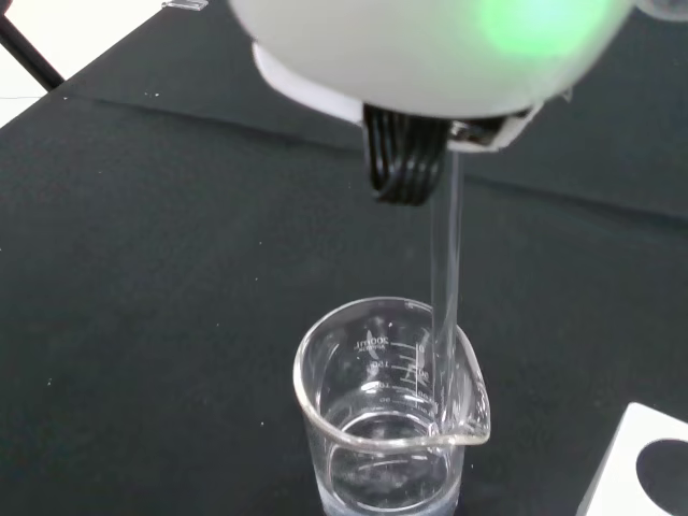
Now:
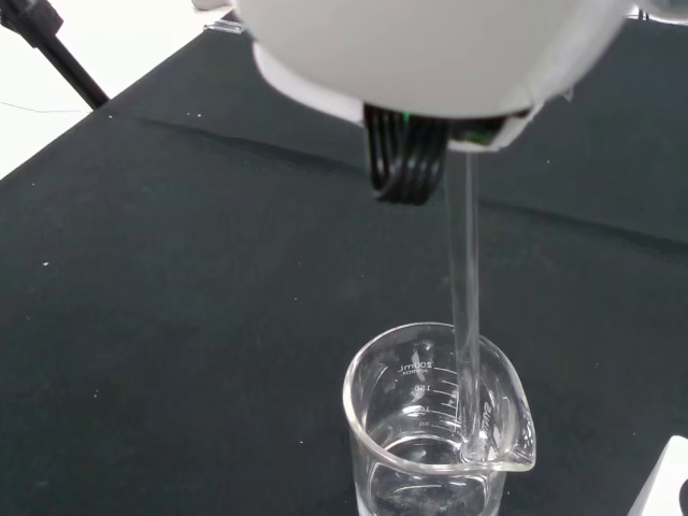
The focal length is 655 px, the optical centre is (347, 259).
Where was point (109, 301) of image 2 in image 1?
[63, 287]
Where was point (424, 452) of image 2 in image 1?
[384, 428]
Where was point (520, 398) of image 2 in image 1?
[475, 372]
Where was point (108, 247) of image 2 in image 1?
[62, 232]
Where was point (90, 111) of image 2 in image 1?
[45, 93]
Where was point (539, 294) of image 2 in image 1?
[502, 266]
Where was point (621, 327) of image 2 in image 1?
[585, 297]
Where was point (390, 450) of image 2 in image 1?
[348, 429]
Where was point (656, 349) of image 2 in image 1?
[619, 319]
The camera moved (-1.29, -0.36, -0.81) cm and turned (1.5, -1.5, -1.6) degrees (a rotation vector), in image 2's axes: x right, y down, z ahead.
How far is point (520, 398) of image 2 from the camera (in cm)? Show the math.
In image 1: (475, 372)
Lens distortion: small
Corrected for the turn = (475, 372) rotated by (-1.5, 1.5, 1.6) degrees = (490, 394)
Parallax in x = 490 − 520 = -30 px
Pixels from centre = 490 − 347 = 143 px
Depth = (focal length × move right − pixels from centre × move ahead) / parallax = (655 × (-1.29) − 143 × (-0.81)) / (-30) = (-844.95 − (-115.83)) / (-30) = -729.12 / (-30) = 24.3 cm
